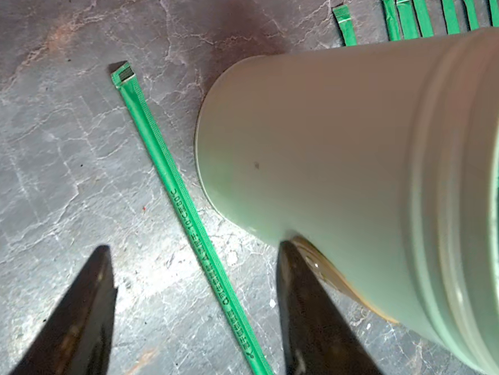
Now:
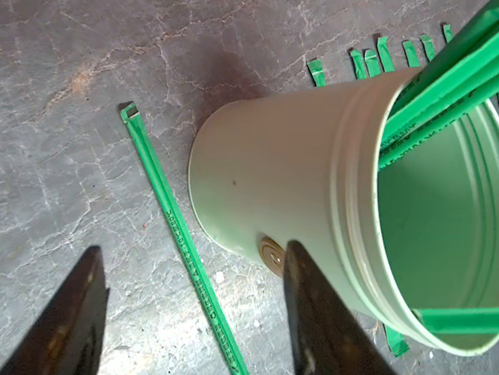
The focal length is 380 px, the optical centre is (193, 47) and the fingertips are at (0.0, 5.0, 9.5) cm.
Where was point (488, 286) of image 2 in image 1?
out of view
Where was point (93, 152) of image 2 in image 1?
[79, 125]
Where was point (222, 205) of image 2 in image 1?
[239, 188]
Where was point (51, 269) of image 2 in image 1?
[33, 267]
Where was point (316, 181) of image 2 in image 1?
[386, 184]
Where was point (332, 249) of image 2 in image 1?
[406, 269]
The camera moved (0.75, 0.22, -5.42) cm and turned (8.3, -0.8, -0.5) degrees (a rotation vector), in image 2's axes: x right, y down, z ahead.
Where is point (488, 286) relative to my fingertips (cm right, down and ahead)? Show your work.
In image 1: out of view, so can't triangulate
Depth ≈ 17.4 cm
Right of the camera ≈ 13.5 cm
Down from the camera ≈ 10.3 cm
Offset = (right, down, depth) − fingertips = (13.5, 10.3, 17.4) − (0.0, 5.0, 9.5) = (13.5, 5.3, 7.9) cm
If I closed now, would that point be between the fingertips? no
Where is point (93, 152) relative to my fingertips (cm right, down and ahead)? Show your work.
In image 1: (79, 125)
Lens distortion: small, but non-square pixels can throw off triangulation
Depth ≈ 24.7 cm
Right of the camera ≈ -6.5 cm
Down from the camera ≈ 6.4 cm
Offset = (right, down, depth) − fingertips = (-6.5, 6.4, 24.7) − (0.0, 5.0, 9.5) = (-6.5, 1.4, 15.2) cm
If I closed now, would that point be between the fingertips? no
